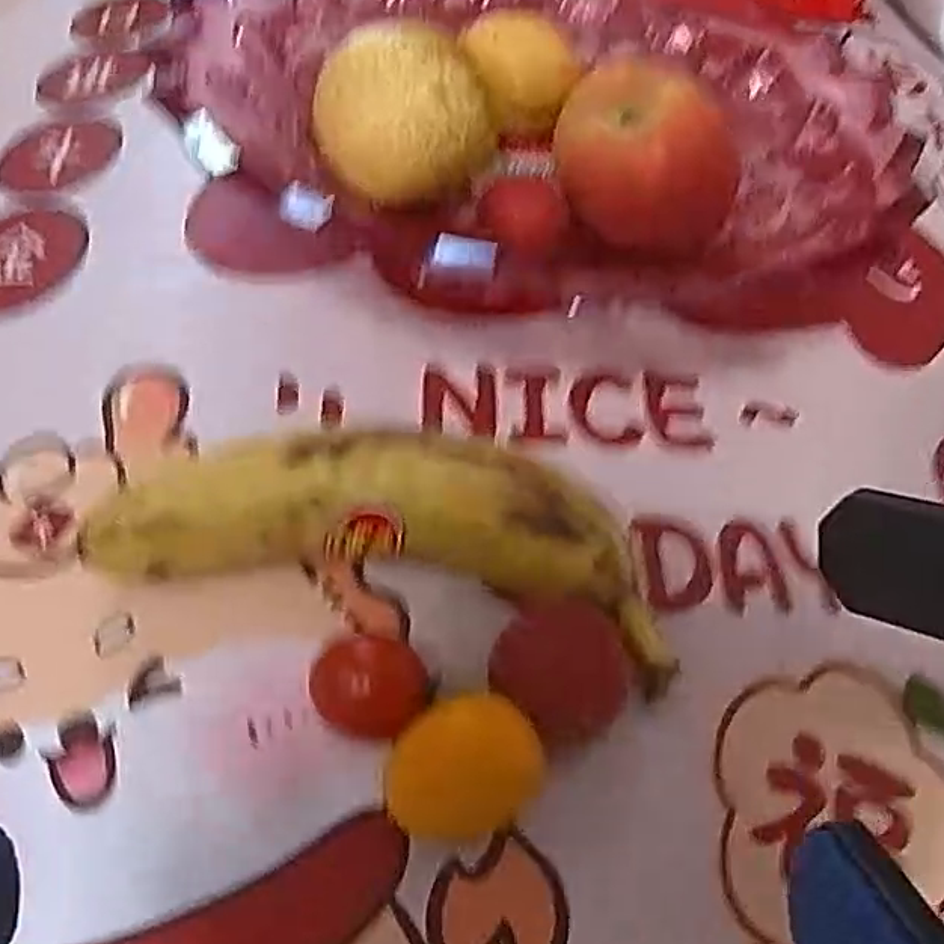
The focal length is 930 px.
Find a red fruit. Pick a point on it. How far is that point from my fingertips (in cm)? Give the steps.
Where the fingertips would meet: at (387, 806), depth ≈ 13.1 cm
Red fruit: at (558, 668), depth ≈ 20.5 cm
Forward = object depth - fingertip depth = 20.5 - 13.1 = 7.4 cm
Right of the fingertips ≈ 3.8 cm
Down from the fingertips ≈ -1.1 cm
Straight-line distance = √(forward² + right² + down²) = √(7.4² + 3.8² + (-1.1)²) = 8.4 cm
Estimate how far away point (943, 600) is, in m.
0.107
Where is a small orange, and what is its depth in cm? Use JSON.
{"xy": [465, 766], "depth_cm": 19.2}
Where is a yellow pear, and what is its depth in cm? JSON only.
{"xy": [400, 113], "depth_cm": 26.8}
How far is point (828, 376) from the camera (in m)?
0.290
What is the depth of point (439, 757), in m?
0.192
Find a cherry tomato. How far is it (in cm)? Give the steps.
Position in the image: (370, 686)
Edge pixels: (327, 725), (408, 644)
Size in the image = √((408 - 327)² + (725 - 644)²) = 115 px
Real size ≈ 2.6 cm
Distance = focal length × real size / size in the image = 930 × 2.6 / 115 = 21.0 cm
